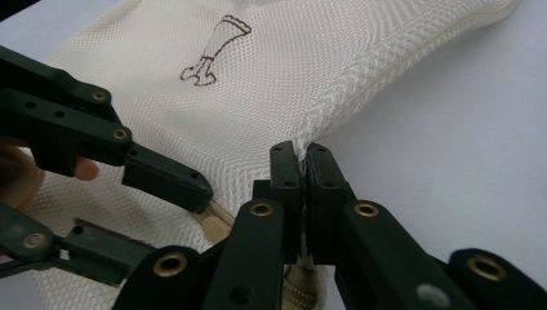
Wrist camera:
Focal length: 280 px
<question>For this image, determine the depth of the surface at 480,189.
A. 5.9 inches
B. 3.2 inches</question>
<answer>A</answer>
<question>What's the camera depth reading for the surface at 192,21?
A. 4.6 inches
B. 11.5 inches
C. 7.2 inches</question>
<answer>B</answer>
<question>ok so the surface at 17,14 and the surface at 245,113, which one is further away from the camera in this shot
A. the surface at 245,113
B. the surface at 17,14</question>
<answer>B</answer>
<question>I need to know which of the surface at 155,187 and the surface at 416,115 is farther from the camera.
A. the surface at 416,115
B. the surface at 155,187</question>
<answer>A</answer>
